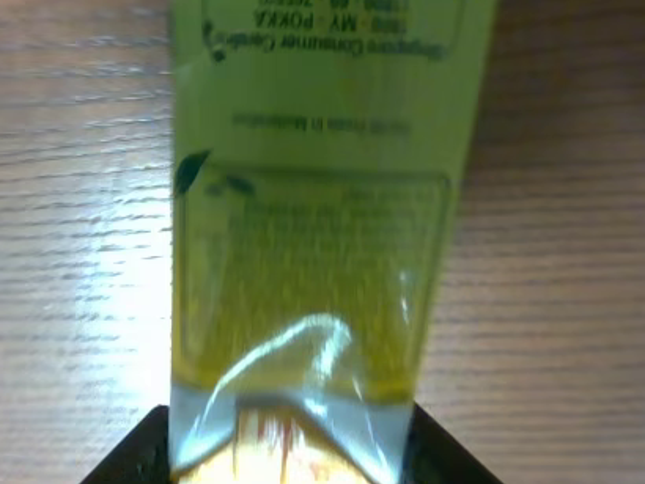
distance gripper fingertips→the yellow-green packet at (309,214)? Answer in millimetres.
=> 53
